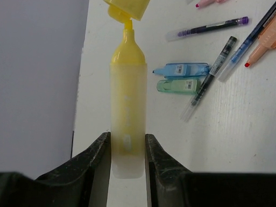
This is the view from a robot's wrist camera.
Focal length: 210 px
The point at (226, 91) vs the uncapped yellow plastic highlighter seen at (127, 97): is the first one farther from the camera? Return a boolean.
true
Determine whether the point at (270, 36) is located at a distance greater than 53 centimetres from the camera. Return a boolean.
false
Depth check: is the point at (180, 12) in front of the point at (111, 186) from the camera's point of view? Return a boolean.
true
Next: the point at (63, 170) or the point at (124, 168), which is closer to the camera?
point at (63, 170)
What distance separates the point at (111, 186) from the uncapped yellow plastic highlighter seen at (127, 97)? Answer in centimeters. Just the number.
39.5
Has the point at (76, 114) got more than 30 centimetres of space between it and the camera? Return a boolean.
true
how far is the point at (270, 36) from the point at (124, 168) in real life
Answer in centimeters. Just the number.
23.9
